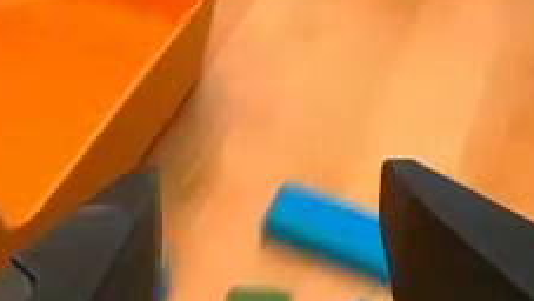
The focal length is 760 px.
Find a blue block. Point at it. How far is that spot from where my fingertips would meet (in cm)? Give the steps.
Where the fingertips would meet: pixel (267, 211), depth ~ 11.0 cm
Blue block: pixel (318, 224), depth ~ 32.5 cm
Forward = object depth - fingertip depth = 32.5 - 11.0 = 21.5 cm
Right of the fingertips ~ 4.2 cm
Down from the fingertips ~ 4.3 cm
Straight-line distance = sqrt(forward**2 + right**2 + down**2) = sqrt(21.5**2 + 4.2**2 + 4.3**2) = 22.3 cm
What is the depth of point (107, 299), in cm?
7.2
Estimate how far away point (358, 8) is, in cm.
46.3
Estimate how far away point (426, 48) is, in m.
0.434
